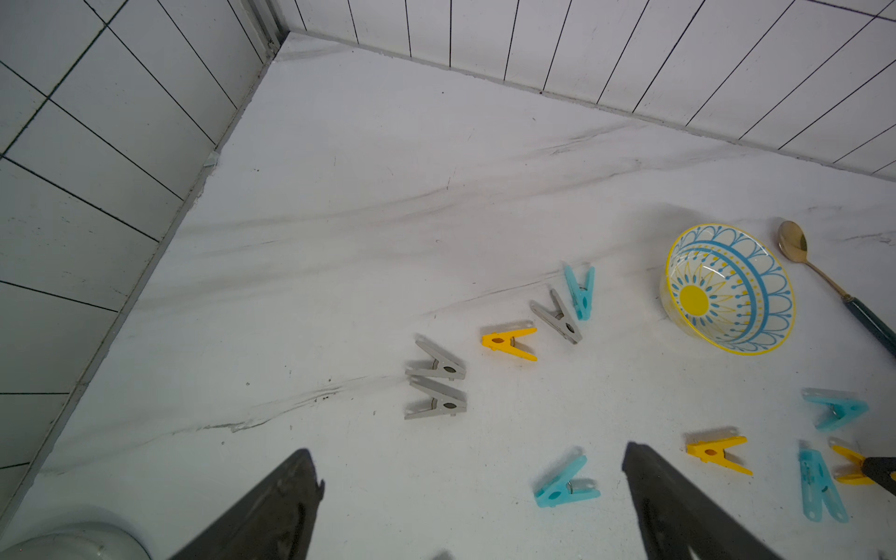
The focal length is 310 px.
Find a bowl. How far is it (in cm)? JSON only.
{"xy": [726, 292], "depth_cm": 33.3}
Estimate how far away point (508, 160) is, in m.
0.38
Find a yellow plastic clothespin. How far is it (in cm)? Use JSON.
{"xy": [707, 451], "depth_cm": 29.3}
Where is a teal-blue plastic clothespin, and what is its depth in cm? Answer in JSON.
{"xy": [555, 494], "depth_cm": 27.1}
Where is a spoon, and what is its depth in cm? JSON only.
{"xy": [791, 240], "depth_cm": 36.5}
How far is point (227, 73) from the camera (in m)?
0.40
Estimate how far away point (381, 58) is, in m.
0.42
